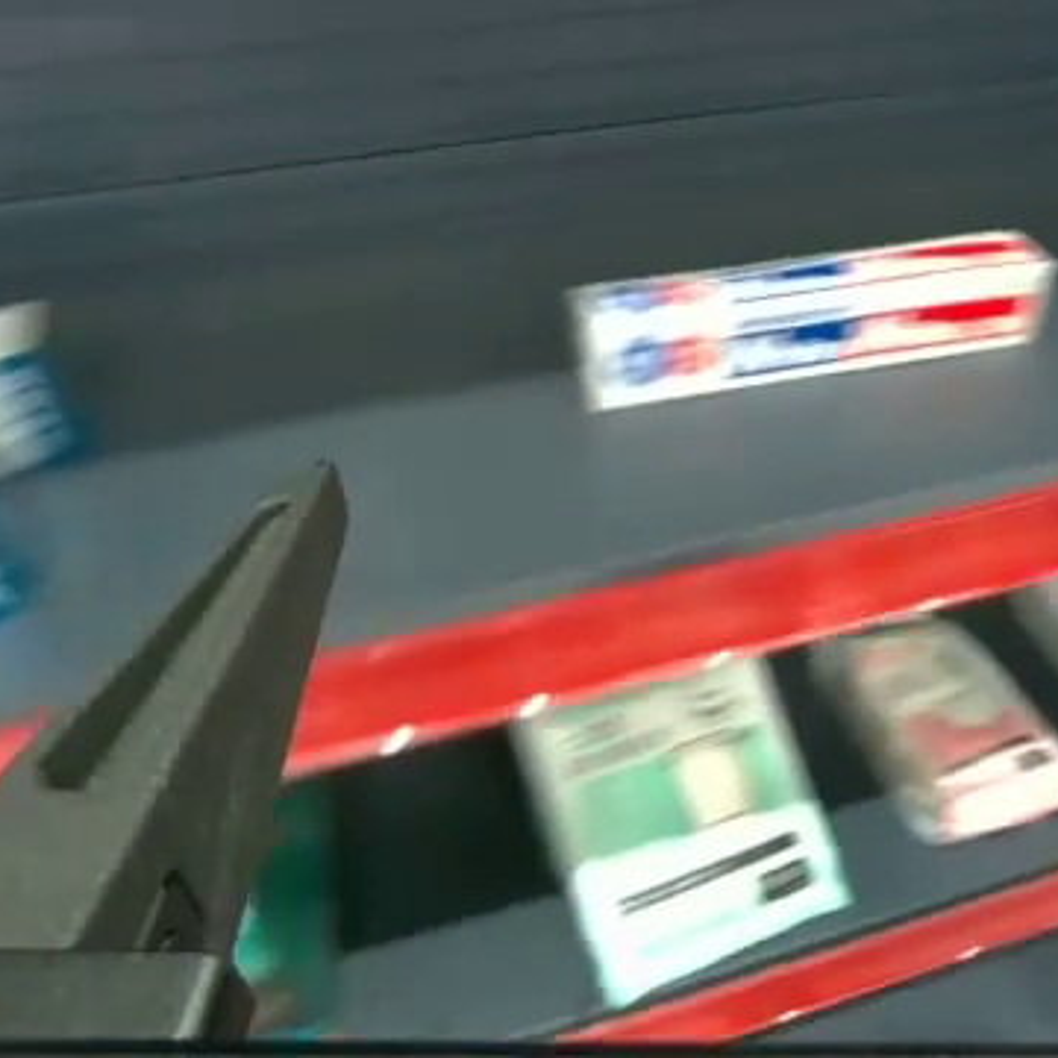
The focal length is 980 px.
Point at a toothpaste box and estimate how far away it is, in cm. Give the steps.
Location: (703, 333)
Edges: (810, 259), (825, 372)
Size in pixels = √((825 − 810)² + (372 − 259)²) = 114 px
Physical size ≈ 4.9 cm
Depth = focal length × physical size ÷ size in pixels = 980 × 4.9 ÷ 114 = 42.1 cm
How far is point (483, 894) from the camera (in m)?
0.686
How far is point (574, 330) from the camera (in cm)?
47.0
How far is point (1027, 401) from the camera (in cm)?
39.6
